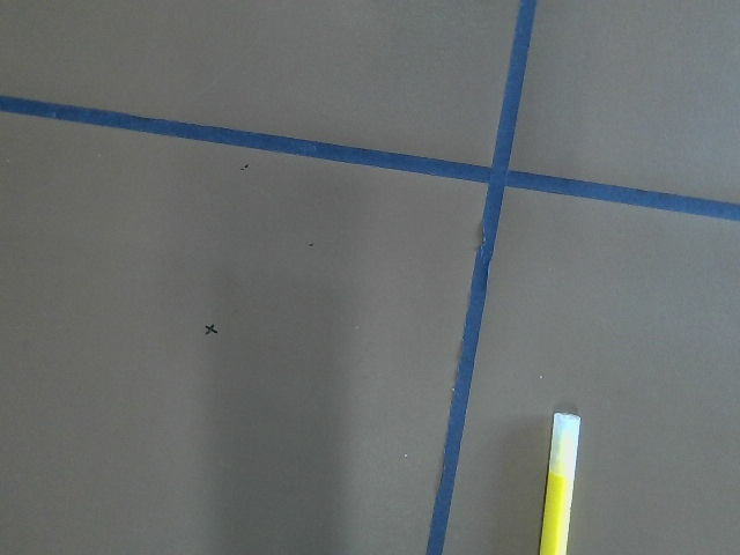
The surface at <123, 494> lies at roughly 35.3 cm from the camera.
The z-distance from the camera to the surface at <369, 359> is 34.3 cm.
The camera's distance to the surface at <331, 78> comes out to 33.7 cm.
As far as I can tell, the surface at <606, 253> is 33.3 cm from the camera.
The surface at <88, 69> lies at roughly 34.4 cm from the camera.
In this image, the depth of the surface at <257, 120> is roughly 34.0 cm.
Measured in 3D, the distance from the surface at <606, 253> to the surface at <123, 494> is 34.9 cm.
